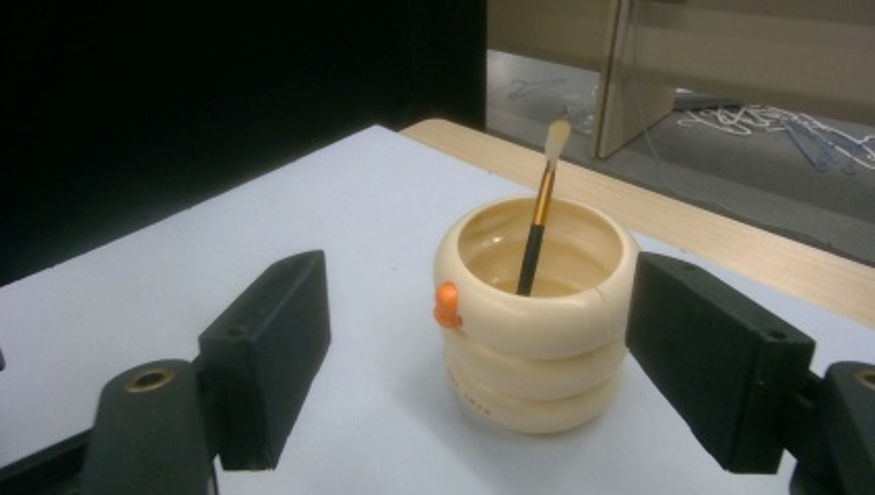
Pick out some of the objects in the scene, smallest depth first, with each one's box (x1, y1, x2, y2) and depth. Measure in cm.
1. cream ceramic cup: [433, 196, 638, 433], 20.2 cm
2. paintbrush: [516, 120, 572, 297], 24.0 cm

